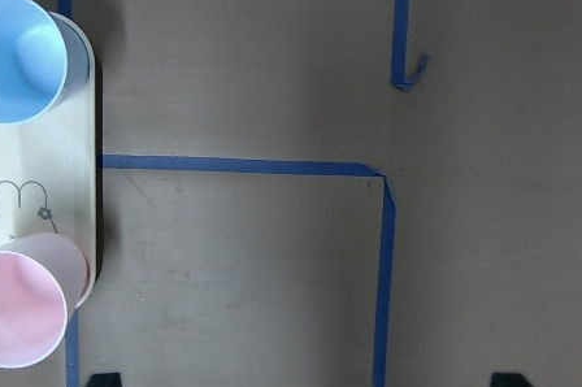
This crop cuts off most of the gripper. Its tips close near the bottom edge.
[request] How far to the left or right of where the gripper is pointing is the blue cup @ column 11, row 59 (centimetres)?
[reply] Left by 19.3 cm.
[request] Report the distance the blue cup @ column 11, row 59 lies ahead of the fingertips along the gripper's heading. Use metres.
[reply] 0.276 m.
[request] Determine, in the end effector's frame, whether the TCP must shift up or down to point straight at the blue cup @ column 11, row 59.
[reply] Up.
